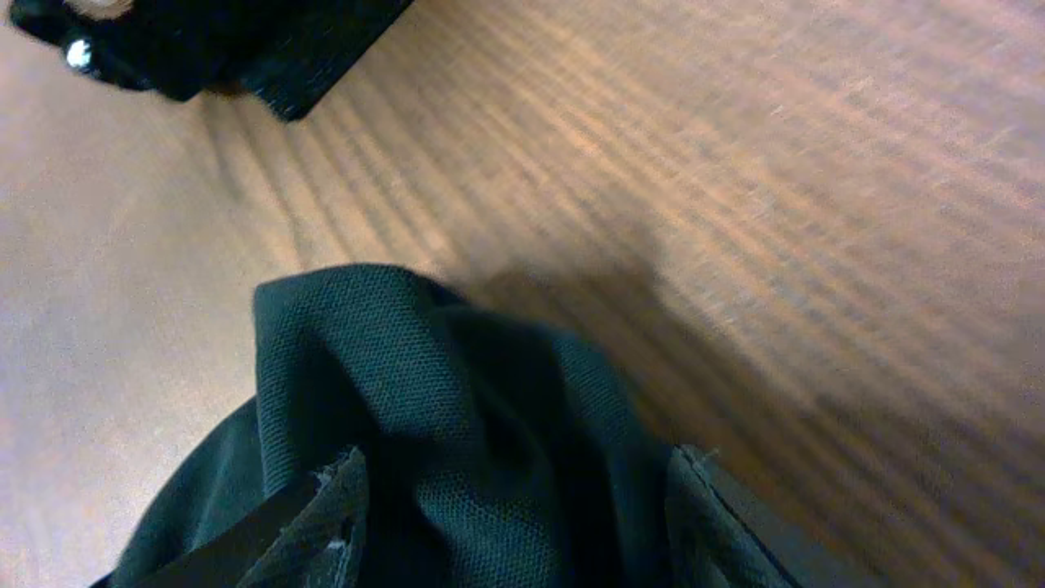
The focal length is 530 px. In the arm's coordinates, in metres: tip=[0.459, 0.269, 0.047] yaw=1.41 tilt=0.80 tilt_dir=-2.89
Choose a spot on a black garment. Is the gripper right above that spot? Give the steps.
Black garment: at (441, 410)
Where the gripper would land: (516, 485)
Offset right in the picture ≈ -0.008 m
Offset up in the picture ≈ 0.013 m
Picture right, in the arm's axes = (cos(yaw), sin(yaw)) = (cos(1.41), sin(1.41)) = (0.160, 0.987)
Picture up, in the arm's axes = (-sin(yaw), cos(yaw)) = (-0.987, 0.160)
Move = offset right · picture right + offset up · picture up = -0.008 · (0.160, 0.987) + 0.013 · (-0.987, 0.160) = (-0.014, -0.006) m
Goal = tip + move = (0.459, 0.269) + (-0.014, -0.006) = (0.445, 0.263) m
Distance to move = √((-0.014)² + (-0.006)²) = 0.015 m
Lined up (within 0.02 m)? 0.015 < 0.02, so yes
